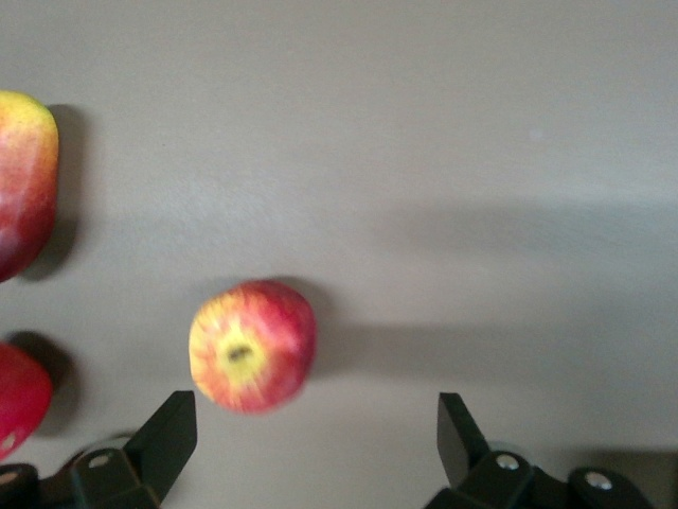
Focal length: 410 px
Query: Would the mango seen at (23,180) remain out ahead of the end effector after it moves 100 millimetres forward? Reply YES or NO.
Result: NO.
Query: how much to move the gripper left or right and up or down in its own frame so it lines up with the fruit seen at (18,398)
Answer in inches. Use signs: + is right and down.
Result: (-7.3, 1.1)
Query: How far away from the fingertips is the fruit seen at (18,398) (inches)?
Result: 8.0
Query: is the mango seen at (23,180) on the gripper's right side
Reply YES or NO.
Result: NO.
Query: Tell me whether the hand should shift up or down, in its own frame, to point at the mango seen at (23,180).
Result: up
